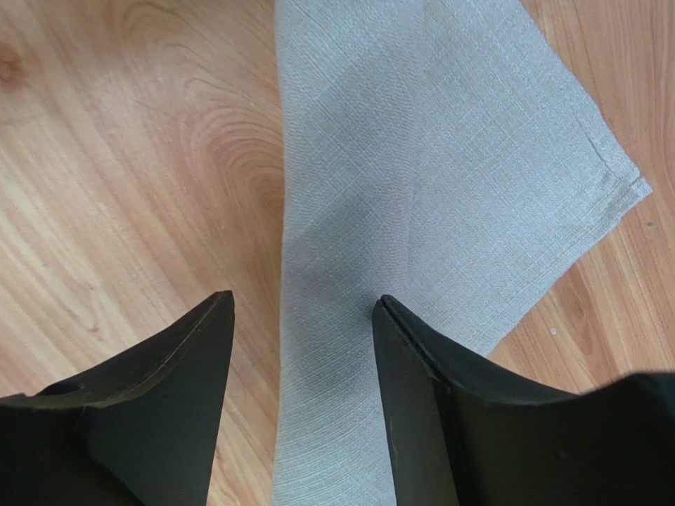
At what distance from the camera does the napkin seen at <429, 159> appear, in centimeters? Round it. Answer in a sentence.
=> The camera is 19 cm from the napkin seen at <429, 159>.
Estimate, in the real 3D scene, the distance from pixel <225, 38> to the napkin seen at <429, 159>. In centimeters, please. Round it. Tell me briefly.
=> About 9 cm.
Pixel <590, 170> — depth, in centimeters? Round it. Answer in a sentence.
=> The depth is 20 cm.
